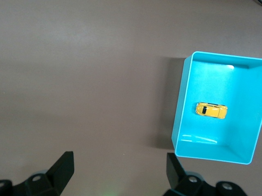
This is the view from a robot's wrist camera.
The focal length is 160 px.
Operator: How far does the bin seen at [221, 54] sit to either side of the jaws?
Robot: Around 10.3 inches to the right.
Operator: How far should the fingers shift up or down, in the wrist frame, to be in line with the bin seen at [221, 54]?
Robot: 5.9 inches up.
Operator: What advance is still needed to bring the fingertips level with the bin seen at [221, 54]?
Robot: Close to 11.4 inches.
